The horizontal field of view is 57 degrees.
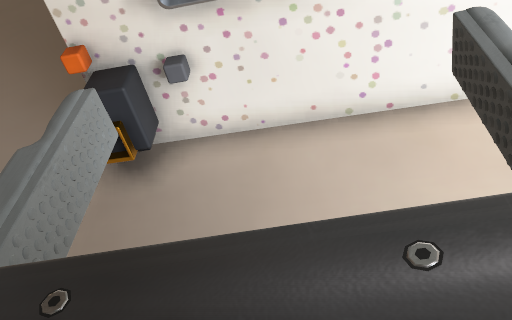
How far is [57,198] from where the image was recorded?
12.4 cm

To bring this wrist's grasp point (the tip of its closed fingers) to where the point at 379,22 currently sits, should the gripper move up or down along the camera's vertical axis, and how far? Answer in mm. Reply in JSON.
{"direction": "up", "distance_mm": 109}

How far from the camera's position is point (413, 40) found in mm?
477

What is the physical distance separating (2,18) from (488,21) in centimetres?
118.0

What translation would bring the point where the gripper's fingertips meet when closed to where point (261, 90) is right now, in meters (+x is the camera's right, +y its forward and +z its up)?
(0.002, 0.372, 0.051)

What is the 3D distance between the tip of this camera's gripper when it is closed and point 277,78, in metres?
0.37

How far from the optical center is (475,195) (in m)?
0.42

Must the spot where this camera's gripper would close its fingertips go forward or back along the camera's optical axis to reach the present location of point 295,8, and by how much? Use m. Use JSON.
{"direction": "forward", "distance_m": 0.309}

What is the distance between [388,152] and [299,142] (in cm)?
9.7

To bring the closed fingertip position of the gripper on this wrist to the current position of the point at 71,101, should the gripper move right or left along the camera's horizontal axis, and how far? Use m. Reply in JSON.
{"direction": "left", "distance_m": 0.061}

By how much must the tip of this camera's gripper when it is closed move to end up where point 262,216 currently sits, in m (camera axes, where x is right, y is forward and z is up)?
(0.002, 0.300, -0.079)

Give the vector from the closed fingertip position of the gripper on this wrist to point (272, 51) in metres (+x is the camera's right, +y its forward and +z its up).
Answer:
(0.013, 0.340, 0.087)

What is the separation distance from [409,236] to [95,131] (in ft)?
0.38

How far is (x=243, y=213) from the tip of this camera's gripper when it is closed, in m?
0.32

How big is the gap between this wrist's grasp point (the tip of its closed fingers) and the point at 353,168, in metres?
0.34

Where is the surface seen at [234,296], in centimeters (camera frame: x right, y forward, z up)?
(-0.3, 6.1, -1.7)

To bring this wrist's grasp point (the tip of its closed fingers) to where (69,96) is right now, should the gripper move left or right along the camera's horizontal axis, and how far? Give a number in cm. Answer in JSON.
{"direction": "left", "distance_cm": 6.3}

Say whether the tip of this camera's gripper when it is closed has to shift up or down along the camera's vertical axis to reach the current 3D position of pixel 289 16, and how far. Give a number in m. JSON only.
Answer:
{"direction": "up", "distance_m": 0.115}

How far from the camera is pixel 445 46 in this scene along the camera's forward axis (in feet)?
1.57

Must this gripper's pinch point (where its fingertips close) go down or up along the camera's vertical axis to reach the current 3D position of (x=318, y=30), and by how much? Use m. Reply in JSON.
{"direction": "up", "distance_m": 0.104}
